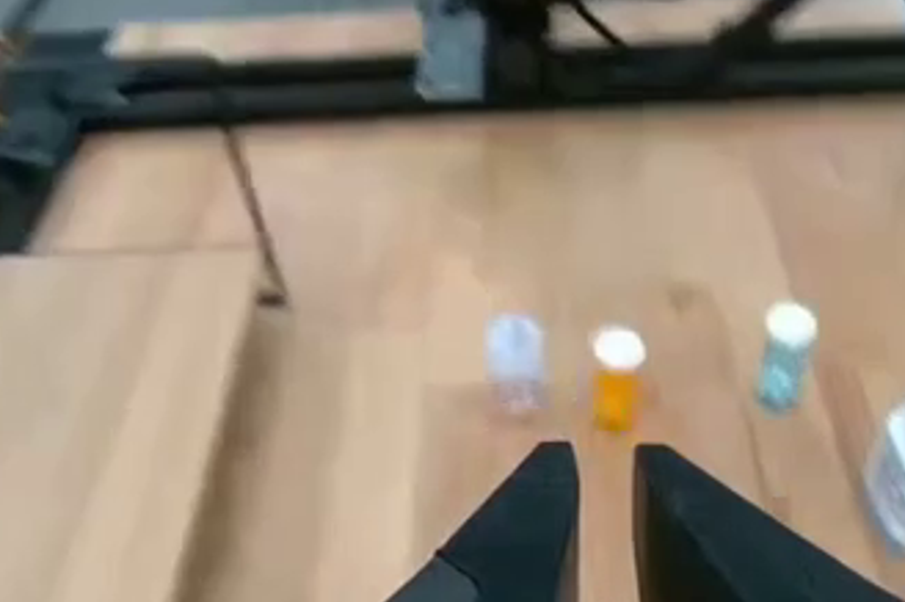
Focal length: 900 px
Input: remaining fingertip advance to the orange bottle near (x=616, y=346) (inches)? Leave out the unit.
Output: 13.6
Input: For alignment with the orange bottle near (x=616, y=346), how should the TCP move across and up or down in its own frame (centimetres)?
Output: 4.1 to the right / 10.9 down
